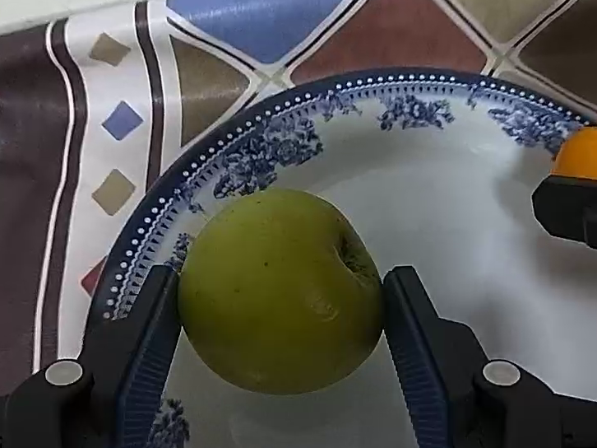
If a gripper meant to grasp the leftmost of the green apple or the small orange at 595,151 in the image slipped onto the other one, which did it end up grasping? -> The small orange
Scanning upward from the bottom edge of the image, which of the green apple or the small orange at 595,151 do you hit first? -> The green apple
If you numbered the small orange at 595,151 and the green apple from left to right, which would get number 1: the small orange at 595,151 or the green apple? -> The green apple
